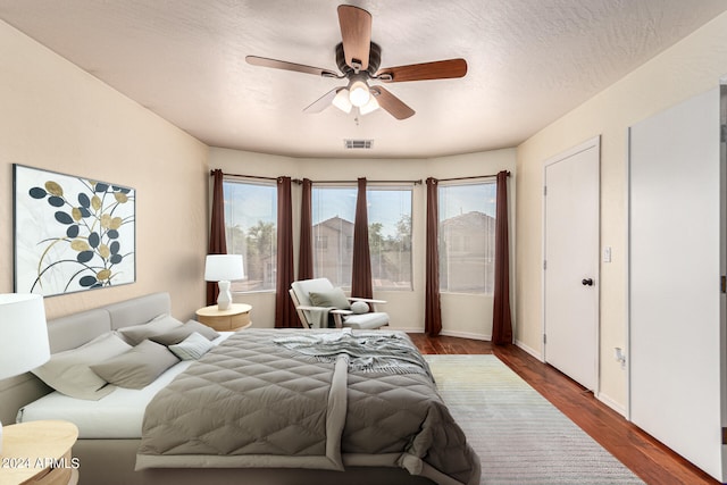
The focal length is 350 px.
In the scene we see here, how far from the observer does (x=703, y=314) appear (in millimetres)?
2064

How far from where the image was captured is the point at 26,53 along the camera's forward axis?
2123 millimetres

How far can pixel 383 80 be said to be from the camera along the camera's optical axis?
7.19ft

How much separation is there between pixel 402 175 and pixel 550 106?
2.30 m

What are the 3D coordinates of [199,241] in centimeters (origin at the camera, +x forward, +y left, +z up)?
(437, 206, 1)

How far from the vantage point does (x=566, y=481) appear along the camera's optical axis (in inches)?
78.5

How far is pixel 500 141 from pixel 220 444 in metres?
4.30

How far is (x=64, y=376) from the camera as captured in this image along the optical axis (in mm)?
1913

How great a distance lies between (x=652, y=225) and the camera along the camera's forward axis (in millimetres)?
2455

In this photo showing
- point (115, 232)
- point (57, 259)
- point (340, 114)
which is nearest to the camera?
point (57, 259)

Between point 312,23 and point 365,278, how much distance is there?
3536 millimetres

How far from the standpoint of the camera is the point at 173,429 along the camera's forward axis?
1.76 metres

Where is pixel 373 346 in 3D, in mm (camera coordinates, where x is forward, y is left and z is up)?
(2631, -73, -791)

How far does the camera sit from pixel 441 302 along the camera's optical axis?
5145 millimetres

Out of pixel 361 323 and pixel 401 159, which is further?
pixel 401 159

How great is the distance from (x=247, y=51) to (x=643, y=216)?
10.0 feet

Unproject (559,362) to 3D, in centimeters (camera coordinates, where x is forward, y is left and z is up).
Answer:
(369, -208, -128)

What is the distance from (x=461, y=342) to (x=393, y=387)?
308 cm

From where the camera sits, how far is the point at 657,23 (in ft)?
6.78

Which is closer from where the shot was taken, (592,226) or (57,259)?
(57,259)

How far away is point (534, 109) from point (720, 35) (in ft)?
4.69

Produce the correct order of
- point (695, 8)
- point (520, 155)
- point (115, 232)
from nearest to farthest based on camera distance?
point (695, 8)
point (115, 232)
point (520, 155)

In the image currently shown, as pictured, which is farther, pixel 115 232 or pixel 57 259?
pixel 115 232
